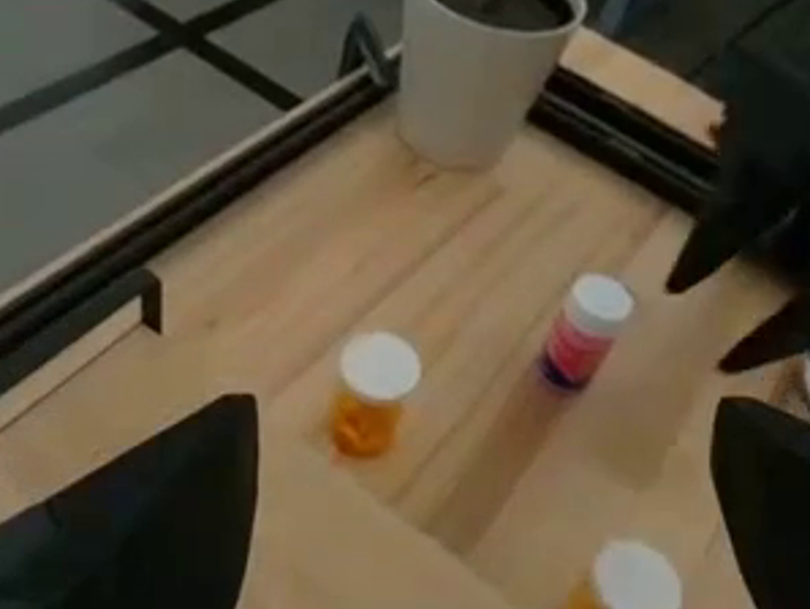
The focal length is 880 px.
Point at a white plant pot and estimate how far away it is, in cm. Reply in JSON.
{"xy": [479, 66], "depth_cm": 63.0}
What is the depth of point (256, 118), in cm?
202.6
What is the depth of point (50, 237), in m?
1.65
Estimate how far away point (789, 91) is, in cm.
30.8
